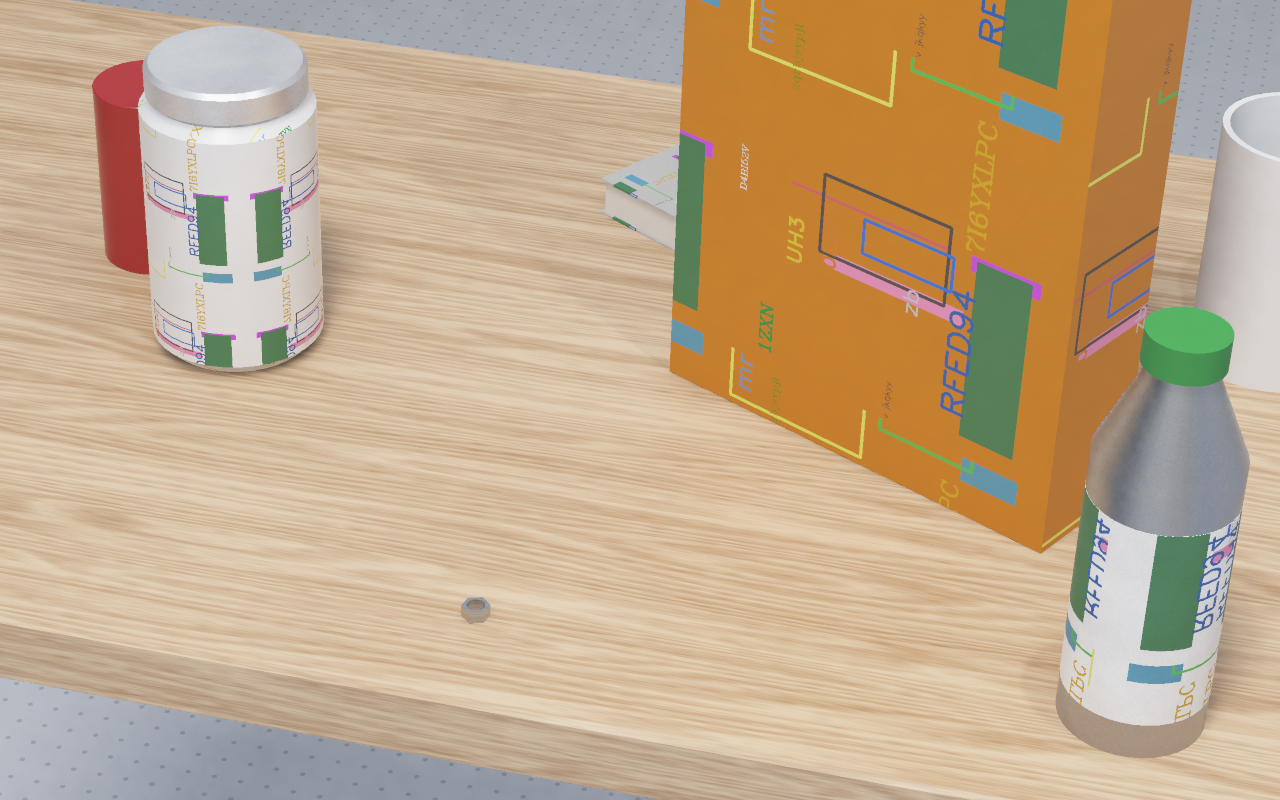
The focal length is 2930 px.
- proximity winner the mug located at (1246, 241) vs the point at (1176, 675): The point at (1176, 675).
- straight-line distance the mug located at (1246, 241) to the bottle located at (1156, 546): 0.267 m.
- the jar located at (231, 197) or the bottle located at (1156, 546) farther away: The jar.
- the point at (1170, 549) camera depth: 0.996 m.
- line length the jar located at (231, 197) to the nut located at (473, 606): 0.208 m.
